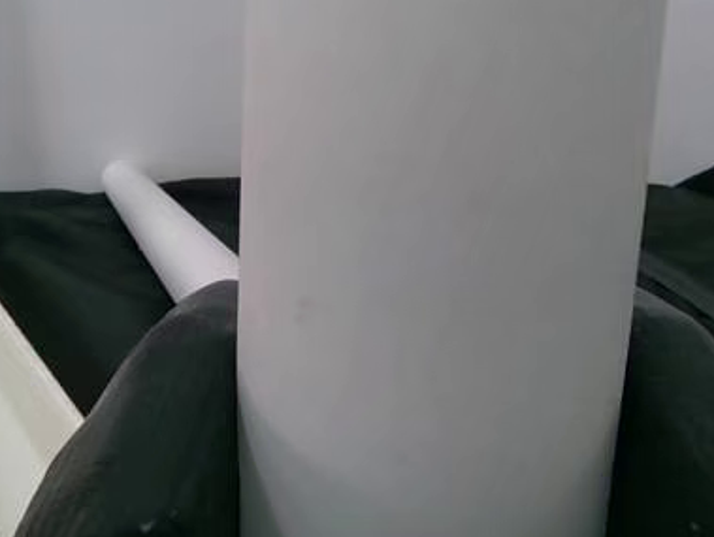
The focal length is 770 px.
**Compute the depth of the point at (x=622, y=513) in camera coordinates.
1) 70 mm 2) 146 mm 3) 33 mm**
1

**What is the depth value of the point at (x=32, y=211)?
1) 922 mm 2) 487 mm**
2

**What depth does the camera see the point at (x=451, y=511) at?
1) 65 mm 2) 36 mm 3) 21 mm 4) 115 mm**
1

